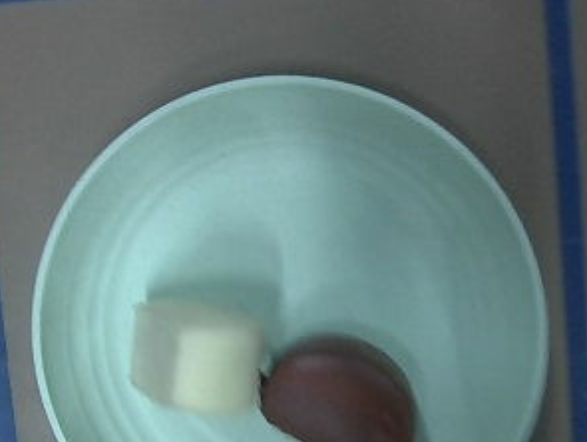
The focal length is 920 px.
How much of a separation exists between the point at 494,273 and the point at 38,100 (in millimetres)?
198

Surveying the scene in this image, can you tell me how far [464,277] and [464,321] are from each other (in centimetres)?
1.8

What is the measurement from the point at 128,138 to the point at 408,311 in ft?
0.43

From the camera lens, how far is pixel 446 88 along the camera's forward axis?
0.38 m

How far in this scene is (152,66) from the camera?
38.4cm

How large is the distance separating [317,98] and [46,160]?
116mm

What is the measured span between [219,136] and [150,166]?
30 mm

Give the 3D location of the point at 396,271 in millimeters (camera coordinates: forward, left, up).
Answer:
(378, -43, -21)

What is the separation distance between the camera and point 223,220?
38.0cm

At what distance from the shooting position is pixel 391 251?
37.8 centimetres

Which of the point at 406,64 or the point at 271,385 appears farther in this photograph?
the point at 406,64

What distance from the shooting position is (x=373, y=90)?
380 millimetres

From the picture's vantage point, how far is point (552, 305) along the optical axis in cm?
37.9

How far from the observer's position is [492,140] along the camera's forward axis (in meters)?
0.38

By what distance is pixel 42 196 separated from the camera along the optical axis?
0.39 meters

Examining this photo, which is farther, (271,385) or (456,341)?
(456,341)

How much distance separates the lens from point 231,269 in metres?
0.38

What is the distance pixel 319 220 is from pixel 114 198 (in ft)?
0.27

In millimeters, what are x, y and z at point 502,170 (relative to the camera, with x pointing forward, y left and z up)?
(379, -85, 20)

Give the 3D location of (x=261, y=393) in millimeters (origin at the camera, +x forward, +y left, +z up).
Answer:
(347, 12, -66)
